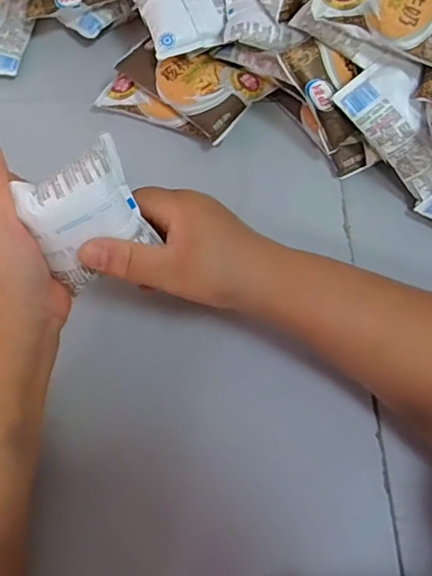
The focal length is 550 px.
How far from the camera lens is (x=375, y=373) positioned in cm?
35.7

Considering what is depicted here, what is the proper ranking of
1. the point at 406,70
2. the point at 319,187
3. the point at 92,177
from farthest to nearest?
the point at 319,187 → the point at 406,70 → the point at 92,177

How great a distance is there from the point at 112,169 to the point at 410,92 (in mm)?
260

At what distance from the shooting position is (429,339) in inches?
13.35

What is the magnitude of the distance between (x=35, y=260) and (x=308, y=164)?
0.267m

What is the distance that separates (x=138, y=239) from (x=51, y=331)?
0.081 metres

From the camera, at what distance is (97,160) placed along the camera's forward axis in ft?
1.086

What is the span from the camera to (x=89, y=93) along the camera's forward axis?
0.521m

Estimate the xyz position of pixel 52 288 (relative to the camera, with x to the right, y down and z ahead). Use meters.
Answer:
(-0.106, -0.001, 0.359)

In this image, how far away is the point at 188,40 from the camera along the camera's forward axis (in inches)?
18.42

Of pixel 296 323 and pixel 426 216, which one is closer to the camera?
pixel 296 323

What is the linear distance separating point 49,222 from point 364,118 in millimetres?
268

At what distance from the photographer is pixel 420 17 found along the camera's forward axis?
1.324 feet

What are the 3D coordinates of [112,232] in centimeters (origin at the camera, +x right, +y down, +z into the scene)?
(-6.5, -3.6, 34.5)

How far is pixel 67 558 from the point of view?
1.208 feet

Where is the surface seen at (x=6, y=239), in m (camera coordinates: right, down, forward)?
(-0.125, -0.030, 0.327)

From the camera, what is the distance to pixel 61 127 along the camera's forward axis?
507mm

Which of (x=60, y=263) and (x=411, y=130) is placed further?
(x=411, y=130)

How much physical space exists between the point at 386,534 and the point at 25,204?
0.306m

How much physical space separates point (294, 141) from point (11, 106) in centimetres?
27.8

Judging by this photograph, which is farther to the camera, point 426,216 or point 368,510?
point 426,216

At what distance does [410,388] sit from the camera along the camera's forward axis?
1.146 feet

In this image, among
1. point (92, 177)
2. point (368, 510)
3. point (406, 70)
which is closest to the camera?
point (92, 177)
